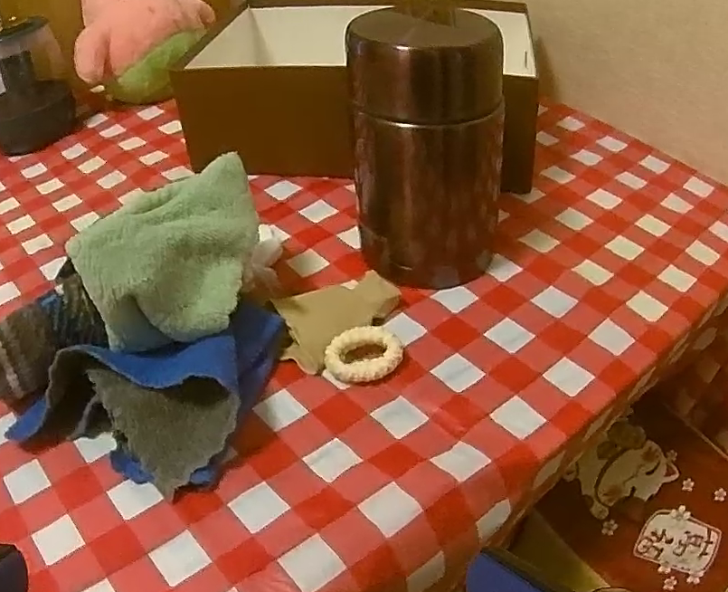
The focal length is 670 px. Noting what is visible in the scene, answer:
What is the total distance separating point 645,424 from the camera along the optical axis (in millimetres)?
707

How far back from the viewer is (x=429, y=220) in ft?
1.592

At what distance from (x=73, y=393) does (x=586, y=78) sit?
2.152ft

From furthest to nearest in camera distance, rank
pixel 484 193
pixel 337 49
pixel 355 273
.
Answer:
1. pixel 337 49
2. pixel 355 273
3. pixel 484 193

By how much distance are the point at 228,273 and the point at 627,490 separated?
471 millimetres

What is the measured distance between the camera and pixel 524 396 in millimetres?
436

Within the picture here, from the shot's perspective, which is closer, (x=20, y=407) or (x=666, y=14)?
(x=20, y=407)

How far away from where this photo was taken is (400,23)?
0.447m

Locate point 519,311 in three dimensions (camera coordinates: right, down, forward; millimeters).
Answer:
(117, 10, 500)

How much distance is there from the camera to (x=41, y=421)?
1.296 ft

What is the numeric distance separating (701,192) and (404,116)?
378 mm

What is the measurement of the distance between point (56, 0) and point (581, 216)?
0.716 m

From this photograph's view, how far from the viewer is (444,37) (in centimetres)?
42.1

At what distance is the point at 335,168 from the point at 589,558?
44.4 cm

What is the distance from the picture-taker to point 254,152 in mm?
651

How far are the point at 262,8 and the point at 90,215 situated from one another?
35.1 cm

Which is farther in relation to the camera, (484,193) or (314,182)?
(314,182)

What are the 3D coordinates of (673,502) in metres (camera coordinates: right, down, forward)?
(0.333, 0.201, 0.636)

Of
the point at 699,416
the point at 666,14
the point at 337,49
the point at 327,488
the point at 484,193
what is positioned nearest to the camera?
the point at 327,488

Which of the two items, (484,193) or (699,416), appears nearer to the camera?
(484,193)

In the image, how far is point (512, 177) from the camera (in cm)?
61.7

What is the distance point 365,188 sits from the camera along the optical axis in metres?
0.498

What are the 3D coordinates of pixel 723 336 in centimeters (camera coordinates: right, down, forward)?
(39.5, 3.0, 66.4)
